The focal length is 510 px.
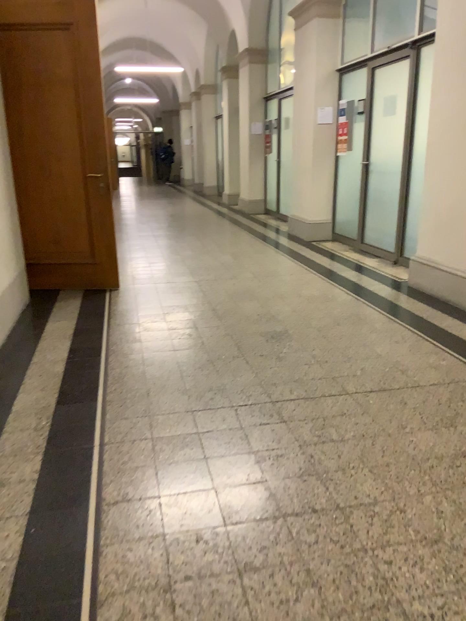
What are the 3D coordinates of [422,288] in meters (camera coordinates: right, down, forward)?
(1.59, -0.13, 4.31)

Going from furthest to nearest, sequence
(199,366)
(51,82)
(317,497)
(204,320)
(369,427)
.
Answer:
(51,82)
(204,320)
(199,366)
(369,427)
(317,497)

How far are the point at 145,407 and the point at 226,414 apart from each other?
40 cm

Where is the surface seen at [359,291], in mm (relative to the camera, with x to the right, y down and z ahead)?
(1101, -109, 4453)

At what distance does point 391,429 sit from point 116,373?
150 cm

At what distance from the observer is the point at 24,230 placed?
175 inches

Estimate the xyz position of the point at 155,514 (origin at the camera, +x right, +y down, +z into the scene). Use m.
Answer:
(-0.26, 0.72, 1.75)

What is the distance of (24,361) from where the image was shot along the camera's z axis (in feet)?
10.1

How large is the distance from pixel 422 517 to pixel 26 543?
129 centimetres

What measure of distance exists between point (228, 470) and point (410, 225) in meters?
3.28

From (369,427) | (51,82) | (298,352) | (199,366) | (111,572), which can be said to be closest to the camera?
(111,572)

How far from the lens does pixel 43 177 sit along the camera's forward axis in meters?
4.43

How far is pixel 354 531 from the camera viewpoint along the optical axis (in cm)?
166

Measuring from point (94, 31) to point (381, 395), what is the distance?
3.61 m

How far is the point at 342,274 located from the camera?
4980 millimetres

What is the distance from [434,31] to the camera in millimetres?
4023

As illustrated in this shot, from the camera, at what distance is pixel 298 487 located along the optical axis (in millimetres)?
1883

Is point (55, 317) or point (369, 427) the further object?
point (55, 317)

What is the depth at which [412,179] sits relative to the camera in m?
4.45

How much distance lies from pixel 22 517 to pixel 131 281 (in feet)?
10.5

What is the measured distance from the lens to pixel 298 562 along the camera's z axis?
1.54 m

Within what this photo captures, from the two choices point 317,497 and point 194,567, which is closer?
point 194,567

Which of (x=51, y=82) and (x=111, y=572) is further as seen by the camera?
(x=51, y=82)
